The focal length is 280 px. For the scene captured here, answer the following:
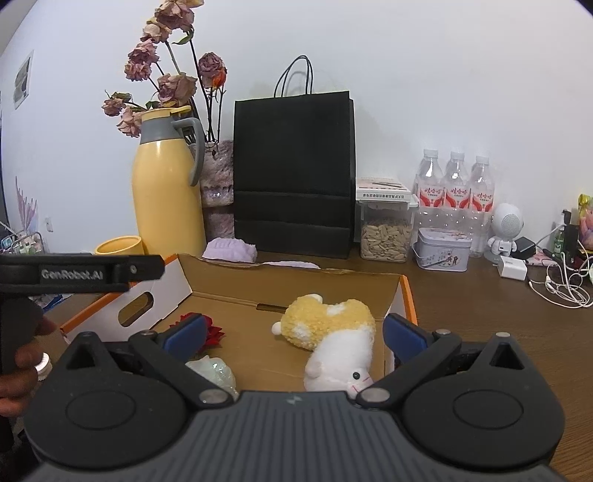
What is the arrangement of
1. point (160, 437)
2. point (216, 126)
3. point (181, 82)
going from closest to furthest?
point (160, 437)
point (181, 82)
point (216, 126)

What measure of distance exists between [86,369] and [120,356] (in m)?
0.02

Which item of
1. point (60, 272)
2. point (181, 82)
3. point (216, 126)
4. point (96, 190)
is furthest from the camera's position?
point (96, 190)

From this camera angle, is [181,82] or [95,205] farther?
[95,205]

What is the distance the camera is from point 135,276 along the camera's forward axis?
0.529ft

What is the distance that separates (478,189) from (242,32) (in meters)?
0.68

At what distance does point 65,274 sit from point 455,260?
561 millimetres

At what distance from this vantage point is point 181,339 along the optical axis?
104mm

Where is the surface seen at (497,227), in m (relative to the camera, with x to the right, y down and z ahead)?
(0.446, -0.044, 0.490)

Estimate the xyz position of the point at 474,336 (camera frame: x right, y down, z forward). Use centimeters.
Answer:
(23.8, 11.7, 29.7)

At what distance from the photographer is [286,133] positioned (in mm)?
514

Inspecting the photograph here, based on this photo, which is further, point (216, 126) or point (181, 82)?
point (216, 126)

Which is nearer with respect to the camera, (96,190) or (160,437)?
(160,437)

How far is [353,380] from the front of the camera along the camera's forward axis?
0.691 ft

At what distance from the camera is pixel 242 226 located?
61.0cm

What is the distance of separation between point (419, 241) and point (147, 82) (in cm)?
88.9

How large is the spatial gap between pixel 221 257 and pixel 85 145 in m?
0.93

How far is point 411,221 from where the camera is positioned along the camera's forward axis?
489 mm

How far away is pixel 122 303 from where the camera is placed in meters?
0.29

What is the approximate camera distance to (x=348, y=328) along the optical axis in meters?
0.26

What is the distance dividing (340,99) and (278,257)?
13.22 inches

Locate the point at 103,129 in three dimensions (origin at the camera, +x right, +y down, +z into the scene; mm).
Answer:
(-714, -440, 777)

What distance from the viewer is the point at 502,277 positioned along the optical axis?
43.7 centimetres
